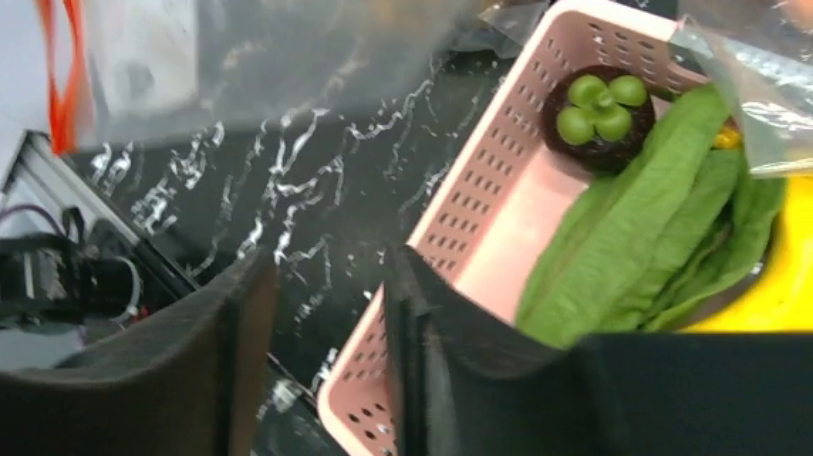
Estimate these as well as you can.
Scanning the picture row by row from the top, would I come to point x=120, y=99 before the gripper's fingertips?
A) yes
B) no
A
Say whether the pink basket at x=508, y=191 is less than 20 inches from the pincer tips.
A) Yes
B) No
A
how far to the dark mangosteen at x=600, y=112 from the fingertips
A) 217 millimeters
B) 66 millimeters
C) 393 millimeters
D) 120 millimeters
A
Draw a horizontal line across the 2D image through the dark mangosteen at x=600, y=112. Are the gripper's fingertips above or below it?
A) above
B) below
B
